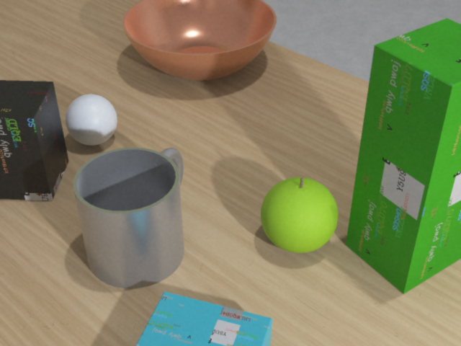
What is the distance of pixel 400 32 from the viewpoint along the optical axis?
2.84 m

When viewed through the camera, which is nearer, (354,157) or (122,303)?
(122,303)

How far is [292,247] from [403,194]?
0.347ft

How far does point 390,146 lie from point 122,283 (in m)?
0.24

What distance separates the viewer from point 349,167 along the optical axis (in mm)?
660

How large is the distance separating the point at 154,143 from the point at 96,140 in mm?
61

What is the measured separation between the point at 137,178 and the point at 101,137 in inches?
4.81

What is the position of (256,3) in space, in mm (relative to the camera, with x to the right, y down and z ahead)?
(33, -216, 837)

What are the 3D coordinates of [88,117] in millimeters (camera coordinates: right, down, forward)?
(-142, -56, 657)

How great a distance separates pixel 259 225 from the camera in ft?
1.95

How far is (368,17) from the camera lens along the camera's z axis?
9.701ft

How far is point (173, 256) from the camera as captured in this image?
21.22 inches

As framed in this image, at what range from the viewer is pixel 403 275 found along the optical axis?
521 mm

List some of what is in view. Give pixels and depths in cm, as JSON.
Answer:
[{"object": "box", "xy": [410, 158], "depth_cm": 46.4}, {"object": "bowl", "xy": [199, 34], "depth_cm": 86.7}]

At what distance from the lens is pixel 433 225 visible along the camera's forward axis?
49.6 centimetres

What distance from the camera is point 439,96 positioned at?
421mm

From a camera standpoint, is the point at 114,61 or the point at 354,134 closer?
the point at 354,134

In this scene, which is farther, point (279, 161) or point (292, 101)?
point (292, 101)
